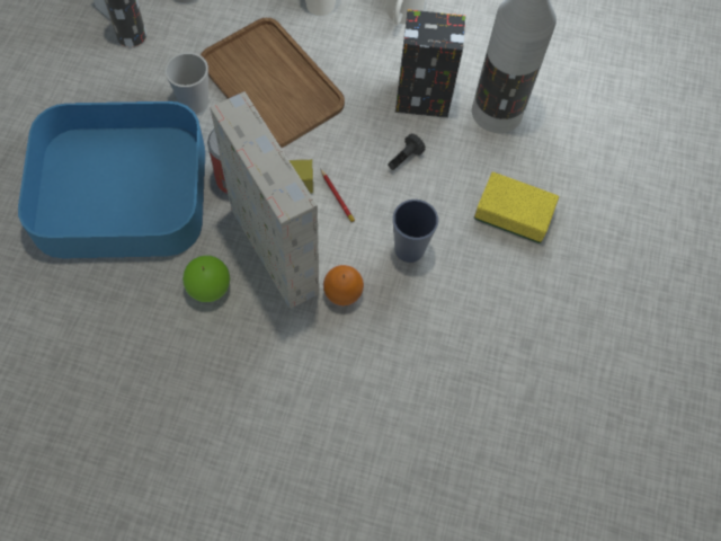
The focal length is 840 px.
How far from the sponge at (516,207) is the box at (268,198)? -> Approx. 1.5 ft.
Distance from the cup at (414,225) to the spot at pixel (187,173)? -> Approx. 1.3 ft.
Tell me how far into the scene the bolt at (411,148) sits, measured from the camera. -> Approx. 4.5 ft.
